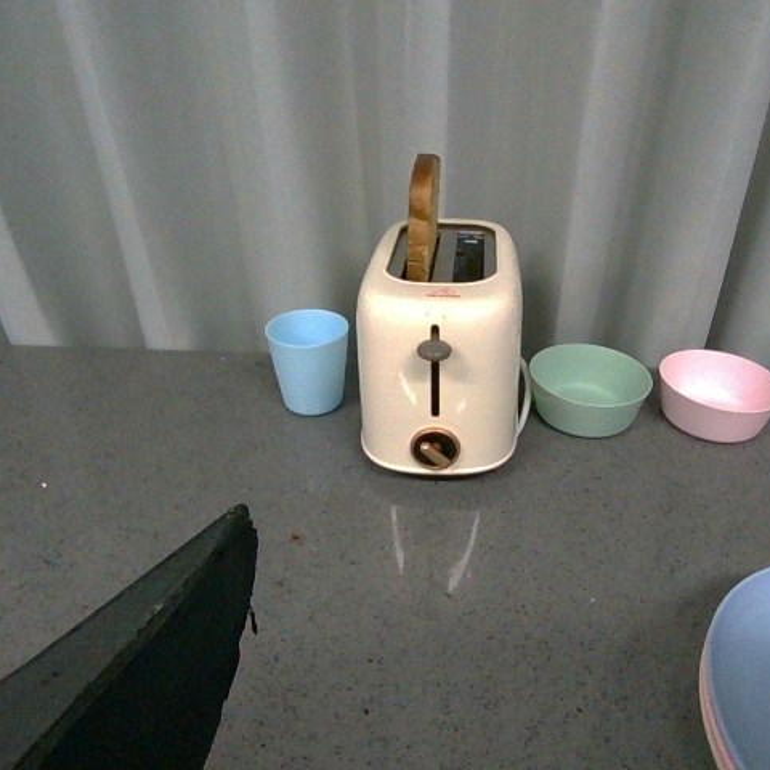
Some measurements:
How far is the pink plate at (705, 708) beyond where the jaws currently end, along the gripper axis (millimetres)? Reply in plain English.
Only counting the approach direction, the pink plate at (705, 708) is forward of the fingertip plane by 130 mm.
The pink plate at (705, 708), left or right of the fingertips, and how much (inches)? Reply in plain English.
To line the gripper up with the pink plate at (705, 708), it needs to move 4.8 in to the right.
